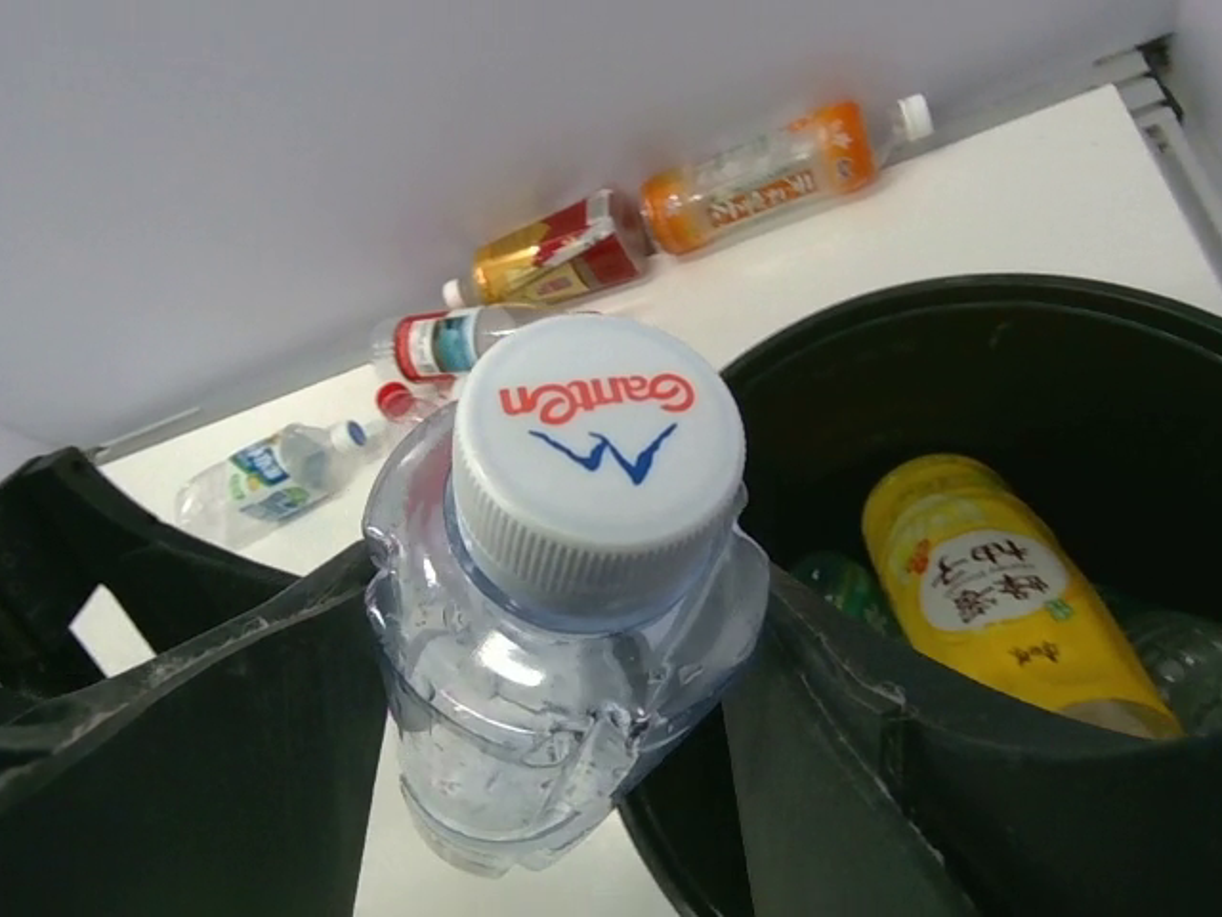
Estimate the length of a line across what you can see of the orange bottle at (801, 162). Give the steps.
True size ≈ 21.8 cm
Edges: (645, 220), (928, 116)
Size in the image = √((928 - 645)² + (220 - 116)²) = 302 px
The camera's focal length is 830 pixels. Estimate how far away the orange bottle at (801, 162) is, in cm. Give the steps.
Depth = focal length · true size / size in the image = 830 · 21.8 / 302 = 59.9 cm
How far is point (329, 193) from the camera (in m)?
0.689
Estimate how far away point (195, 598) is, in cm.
29.3
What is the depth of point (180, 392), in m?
0.929
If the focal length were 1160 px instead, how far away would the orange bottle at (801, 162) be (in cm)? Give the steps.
Depth = focal length · true size / size in the image = 1160 · 21.8 / 302 = 83.7 cm
